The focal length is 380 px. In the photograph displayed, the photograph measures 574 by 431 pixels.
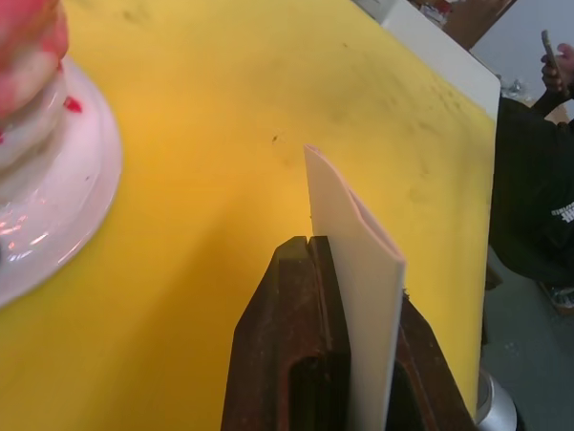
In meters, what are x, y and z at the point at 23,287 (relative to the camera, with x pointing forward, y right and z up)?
(0.095, -0.067, -0.018)

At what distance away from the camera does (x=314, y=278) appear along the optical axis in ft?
0.235

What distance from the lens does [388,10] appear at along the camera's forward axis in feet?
1.280

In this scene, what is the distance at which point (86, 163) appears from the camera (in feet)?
0.391

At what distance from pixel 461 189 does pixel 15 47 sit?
0.849 ft

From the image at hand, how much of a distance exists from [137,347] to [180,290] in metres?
0.022

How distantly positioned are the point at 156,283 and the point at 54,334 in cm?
3.1

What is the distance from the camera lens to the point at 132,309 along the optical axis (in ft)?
0.373

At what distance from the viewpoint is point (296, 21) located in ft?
0.919

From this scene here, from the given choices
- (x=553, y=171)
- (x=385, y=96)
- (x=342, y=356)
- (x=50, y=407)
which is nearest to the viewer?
(x=342, y=356)

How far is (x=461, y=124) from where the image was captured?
0.330 m

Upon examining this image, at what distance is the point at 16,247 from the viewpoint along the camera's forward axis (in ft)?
0.319

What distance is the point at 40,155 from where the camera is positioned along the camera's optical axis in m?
0.103

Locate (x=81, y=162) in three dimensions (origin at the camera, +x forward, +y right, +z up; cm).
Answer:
(11.8, -6.4, 1.6)

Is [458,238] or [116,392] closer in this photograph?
[116,392]

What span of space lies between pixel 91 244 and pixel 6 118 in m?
0.047

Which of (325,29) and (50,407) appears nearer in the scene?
(50,407)
